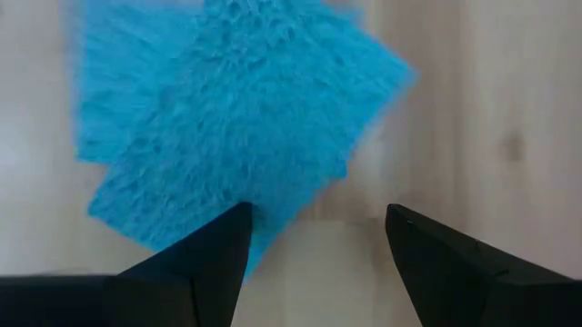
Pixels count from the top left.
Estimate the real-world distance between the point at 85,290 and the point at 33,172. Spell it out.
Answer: Five inches
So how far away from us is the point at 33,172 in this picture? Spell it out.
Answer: Five inches
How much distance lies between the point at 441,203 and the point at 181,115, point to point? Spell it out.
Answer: Five inches
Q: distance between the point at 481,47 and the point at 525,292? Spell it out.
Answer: Five inches
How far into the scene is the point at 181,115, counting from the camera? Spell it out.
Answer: Five inches
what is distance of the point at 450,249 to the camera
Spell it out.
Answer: Three inches
